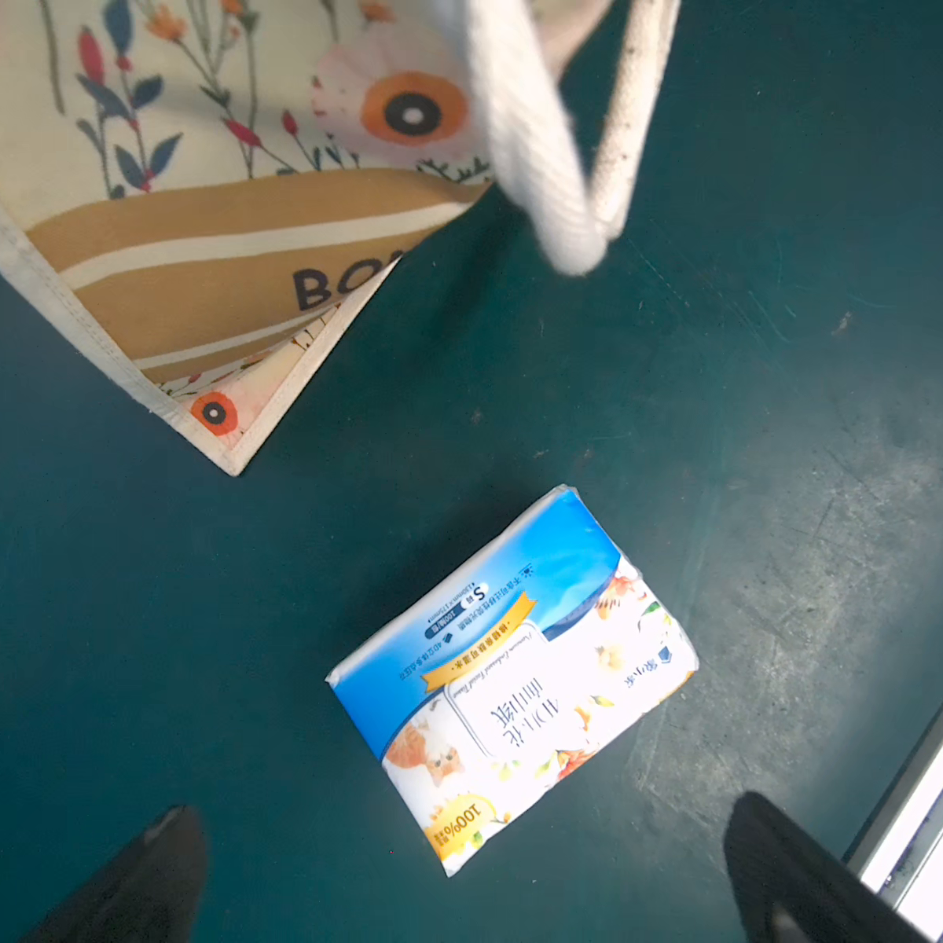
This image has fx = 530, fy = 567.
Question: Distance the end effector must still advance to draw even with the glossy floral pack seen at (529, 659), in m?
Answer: ~0.096 metres

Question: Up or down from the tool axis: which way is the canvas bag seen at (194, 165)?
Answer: up

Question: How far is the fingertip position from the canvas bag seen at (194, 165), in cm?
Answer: ~15.9 centimetres

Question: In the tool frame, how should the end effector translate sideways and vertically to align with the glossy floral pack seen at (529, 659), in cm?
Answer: right by 2.6 centimetres, down by 6.0 centimetres

